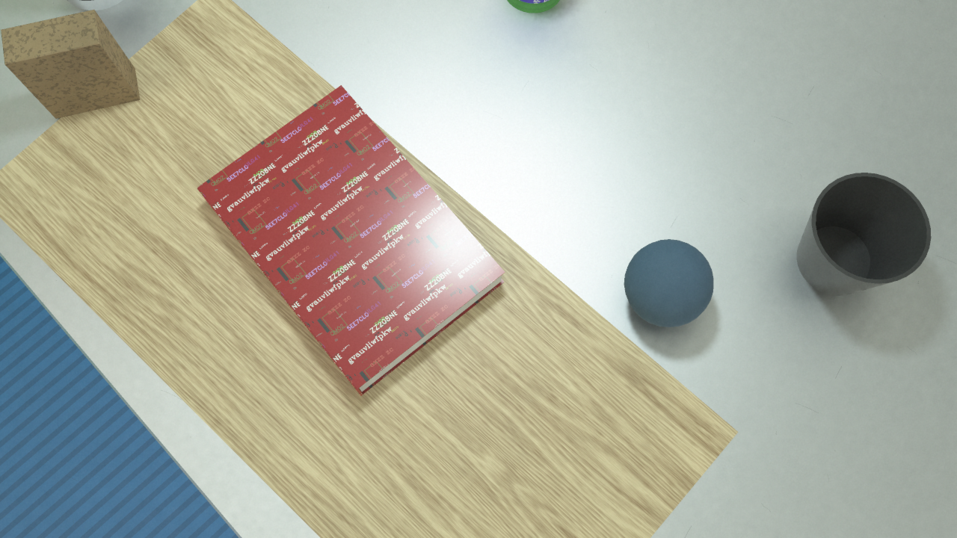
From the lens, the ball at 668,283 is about 68 cm away.
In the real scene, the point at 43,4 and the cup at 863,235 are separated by 72 cm, point to point.
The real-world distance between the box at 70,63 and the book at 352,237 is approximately 26 cm.
